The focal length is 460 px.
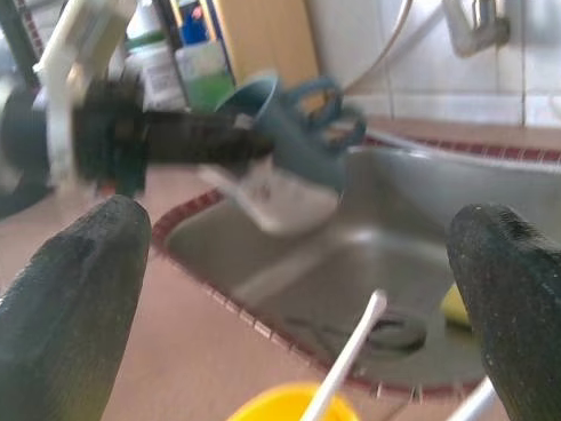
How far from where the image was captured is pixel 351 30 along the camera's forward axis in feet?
2.226

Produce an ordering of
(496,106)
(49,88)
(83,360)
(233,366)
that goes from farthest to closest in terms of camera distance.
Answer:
1. (496,106)
2. (233,366)
3. (49,88)
4. (83,360)

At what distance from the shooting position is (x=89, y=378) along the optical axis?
6.8 cm

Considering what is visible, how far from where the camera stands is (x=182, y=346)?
1.032 ft

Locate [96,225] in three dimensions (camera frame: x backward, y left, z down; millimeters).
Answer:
(-78, 32, 3)

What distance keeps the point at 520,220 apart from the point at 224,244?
20.11 inches

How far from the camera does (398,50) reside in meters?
0.631

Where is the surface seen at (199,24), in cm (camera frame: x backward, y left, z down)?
(-56.7, 10.3, -23.4)

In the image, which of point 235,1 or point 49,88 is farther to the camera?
point 235,1

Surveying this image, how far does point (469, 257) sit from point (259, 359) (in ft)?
0.721

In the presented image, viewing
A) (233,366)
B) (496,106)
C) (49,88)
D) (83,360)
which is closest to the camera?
(83,360)

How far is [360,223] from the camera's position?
26.23 inches

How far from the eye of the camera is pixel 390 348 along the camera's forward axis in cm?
50.1

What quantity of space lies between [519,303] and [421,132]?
560 millimetres

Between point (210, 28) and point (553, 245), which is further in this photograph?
point (210, 28)

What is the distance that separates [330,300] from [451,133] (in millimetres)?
260

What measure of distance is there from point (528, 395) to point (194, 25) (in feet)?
1.892

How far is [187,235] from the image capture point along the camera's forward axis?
546 mm

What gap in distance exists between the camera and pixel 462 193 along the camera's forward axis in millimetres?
536

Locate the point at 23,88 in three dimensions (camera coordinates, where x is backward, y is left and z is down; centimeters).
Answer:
(-23.1, 13.4, -6.3)

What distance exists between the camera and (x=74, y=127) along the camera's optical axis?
0.718ft

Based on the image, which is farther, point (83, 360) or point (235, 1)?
point (235, 1)

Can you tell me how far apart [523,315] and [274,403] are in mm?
124
